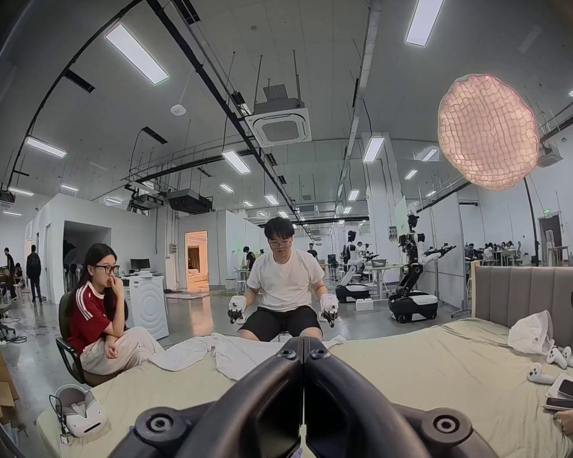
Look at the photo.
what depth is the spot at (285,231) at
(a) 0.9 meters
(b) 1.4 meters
(b)
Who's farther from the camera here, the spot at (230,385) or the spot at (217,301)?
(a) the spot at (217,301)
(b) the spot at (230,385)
(a)
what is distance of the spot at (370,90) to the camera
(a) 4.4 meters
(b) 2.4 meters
(a)
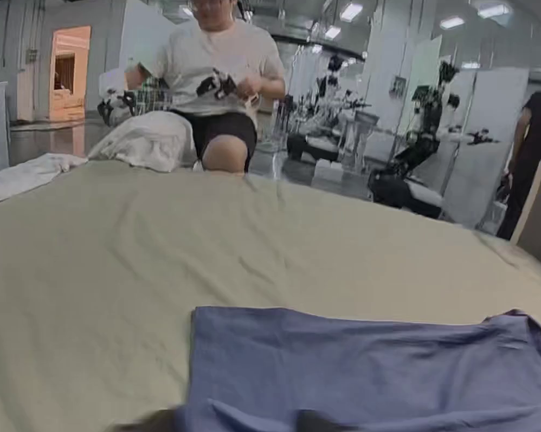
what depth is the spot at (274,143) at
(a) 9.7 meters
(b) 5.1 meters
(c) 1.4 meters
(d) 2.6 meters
(b)
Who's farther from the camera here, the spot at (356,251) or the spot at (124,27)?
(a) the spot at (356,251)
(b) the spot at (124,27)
(b)
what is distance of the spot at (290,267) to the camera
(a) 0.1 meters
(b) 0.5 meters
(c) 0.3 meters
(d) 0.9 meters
(b)
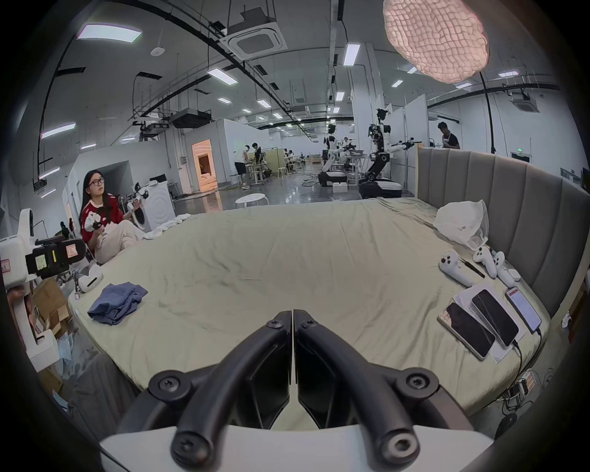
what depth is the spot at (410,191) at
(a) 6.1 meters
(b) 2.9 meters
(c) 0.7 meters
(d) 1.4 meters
(b)
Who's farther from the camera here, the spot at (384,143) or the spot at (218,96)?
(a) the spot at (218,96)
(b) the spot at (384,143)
(a)
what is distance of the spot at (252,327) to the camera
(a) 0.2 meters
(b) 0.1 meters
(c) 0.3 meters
(c)
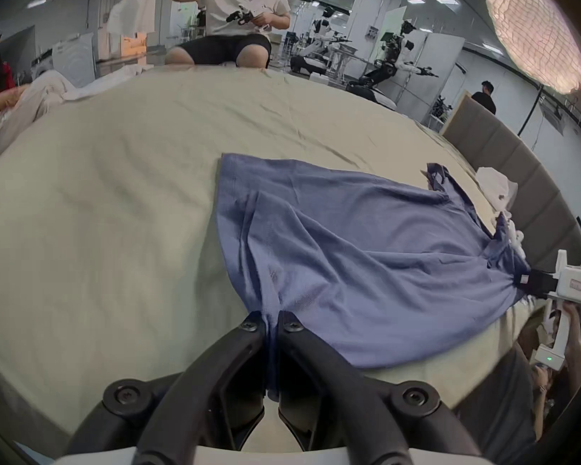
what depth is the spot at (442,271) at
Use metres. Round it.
0.2 meters
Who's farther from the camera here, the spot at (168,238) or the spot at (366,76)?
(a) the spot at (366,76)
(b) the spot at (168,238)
(a)
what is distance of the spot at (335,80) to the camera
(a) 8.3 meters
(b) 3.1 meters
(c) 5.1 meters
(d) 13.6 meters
(b)
